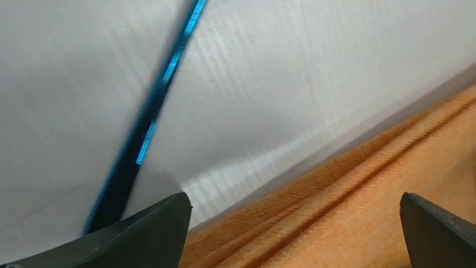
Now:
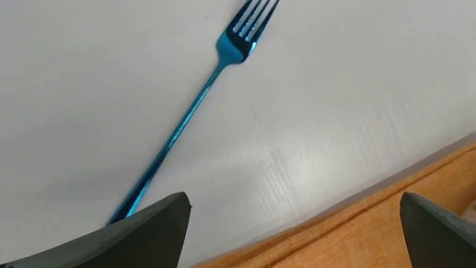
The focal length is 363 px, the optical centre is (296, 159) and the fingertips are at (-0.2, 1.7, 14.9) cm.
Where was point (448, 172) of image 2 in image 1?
out of view
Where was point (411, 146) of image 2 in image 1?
[461, 48]
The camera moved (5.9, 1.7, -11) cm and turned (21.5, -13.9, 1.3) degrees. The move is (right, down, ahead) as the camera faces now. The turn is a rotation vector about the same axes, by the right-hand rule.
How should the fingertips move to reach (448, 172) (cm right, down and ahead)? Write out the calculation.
Same point in image 1: out of view, so can't triangulate
Depth by eye ≈ 29.7 cm
Right of the camera ≈ 12.6 cm
Down from the camera ≈ 1.1 cm
Offset = (right, down, depth) − fingertips = (12.6, 1.1, 29.7) − (-0.2, 1.7, 14.9) = (12.8, -0.6, 14.8) cm
Between the fingers? no
